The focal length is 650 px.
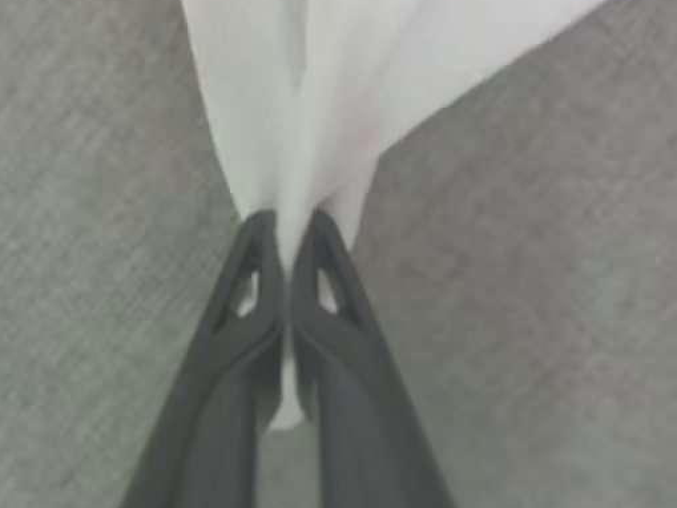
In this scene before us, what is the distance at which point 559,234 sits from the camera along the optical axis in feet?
0.372

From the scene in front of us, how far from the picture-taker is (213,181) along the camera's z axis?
0.108 metres

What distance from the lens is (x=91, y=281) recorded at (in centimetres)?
11.1

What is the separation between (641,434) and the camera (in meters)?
0.124

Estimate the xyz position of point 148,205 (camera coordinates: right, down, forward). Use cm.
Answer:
(-3.2, -0.8, 10.9)

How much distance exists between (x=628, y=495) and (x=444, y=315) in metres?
0.050

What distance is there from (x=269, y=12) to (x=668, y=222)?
3.01 inches

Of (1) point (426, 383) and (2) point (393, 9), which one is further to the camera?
(1) point (426, 383)

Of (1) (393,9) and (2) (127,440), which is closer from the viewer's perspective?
(1) (393,9)

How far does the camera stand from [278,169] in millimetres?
103

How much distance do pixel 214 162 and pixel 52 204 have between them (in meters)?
0.029

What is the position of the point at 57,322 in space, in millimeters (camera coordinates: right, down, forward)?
(-49, 12, 113)

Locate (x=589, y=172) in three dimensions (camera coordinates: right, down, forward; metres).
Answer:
(0.042, -0.014, 0.111)

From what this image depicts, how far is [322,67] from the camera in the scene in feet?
0.317

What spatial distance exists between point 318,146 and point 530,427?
6.5cm

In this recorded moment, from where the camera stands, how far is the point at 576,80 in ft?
0.352

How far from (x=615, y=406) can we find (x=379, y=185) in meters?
0.059

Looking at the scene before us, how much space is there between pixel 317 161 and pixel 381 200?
17 mm

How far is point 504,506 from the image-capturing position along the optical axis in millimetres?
125

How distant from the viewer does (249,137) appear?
0.104m
